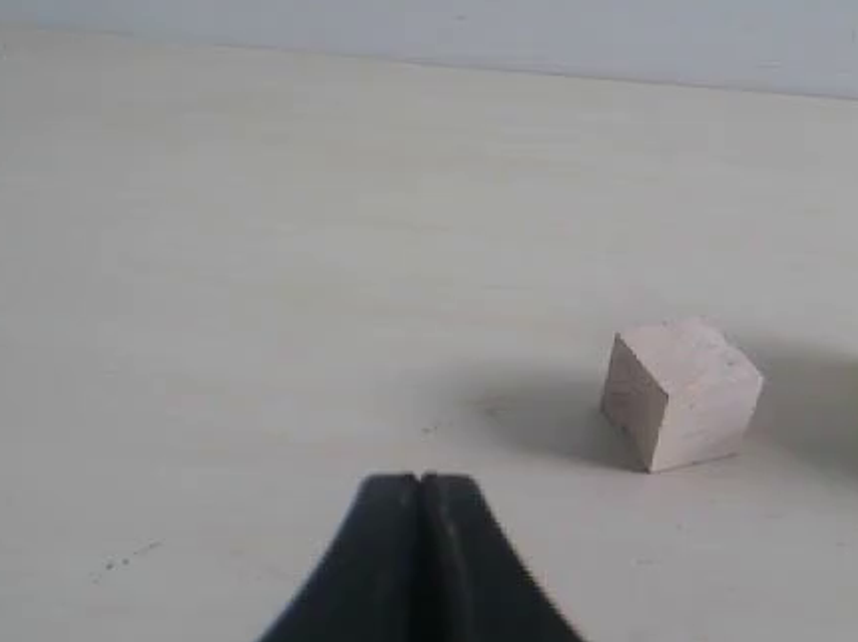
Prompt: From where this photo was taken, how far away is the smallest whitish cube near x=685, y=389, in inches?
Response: About 13.7 inches.

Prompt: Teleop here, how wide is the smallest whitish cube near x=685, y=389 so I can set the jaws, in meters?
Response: I'd say 0.061 meters.

